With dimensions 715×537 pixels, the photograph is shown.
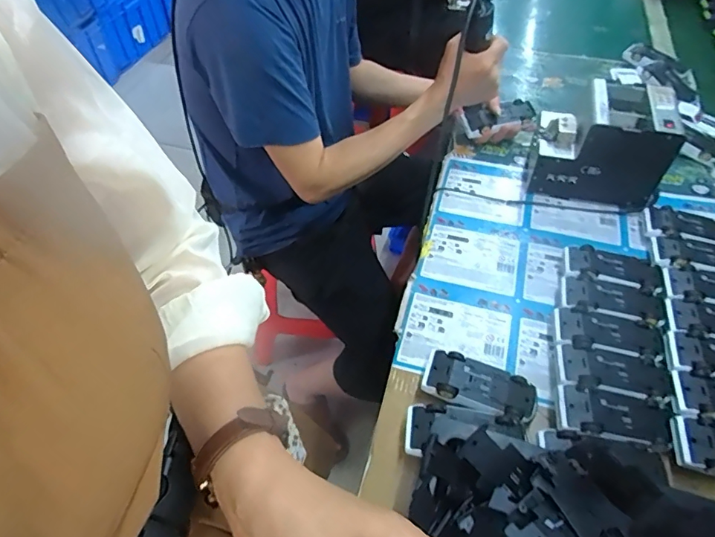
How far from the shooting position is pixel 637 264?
63.9 cm

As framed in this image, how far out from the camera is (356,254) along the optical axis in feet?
3.11

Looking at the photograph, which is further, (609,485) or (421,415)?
(421,415)

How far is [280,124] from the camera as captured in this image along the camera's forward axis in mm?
685

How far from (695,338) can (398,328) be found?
35.0cm

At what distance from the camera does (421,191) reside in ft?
3.89

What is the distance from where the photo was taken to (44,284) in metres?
0.17

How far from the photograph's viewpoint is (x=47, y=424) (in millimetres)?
153

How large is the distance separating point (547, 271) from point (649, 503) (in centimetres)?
34.2

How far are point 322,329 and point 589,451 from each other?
91.1cm

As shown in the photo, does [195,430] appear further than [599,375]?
No

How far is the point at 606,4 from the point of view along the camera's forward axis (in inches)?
50.76

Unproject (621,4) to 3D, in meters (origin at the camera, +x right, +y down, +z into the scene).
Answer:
(0.705, -0.703, 1.242)

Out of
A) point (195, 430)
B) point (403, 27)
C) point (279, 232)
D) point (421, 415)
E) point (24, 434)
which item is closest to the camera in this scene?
point (24, 434)

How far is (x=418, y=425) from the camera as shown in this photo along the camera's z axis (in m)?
0.51

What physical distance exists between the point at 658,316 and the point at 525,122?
410 mm

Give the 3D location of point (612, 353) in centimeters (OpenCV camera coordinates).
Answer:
(29.8, 9.9, 54.3)

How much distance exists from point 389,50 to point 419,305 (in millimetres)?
1082

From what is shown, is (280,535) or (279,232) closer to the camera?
(280,535)

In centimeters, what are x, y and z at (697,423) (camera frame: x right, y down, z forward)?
(35.3, 16.1, 48.3)

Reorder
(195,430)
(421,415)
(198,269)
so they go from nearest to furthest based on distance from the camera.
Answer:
(195,430) < (198,269) < (421,415)

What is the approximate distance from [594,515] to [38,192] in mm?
430

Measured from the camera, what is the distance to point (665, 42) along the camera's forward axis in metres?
1.06
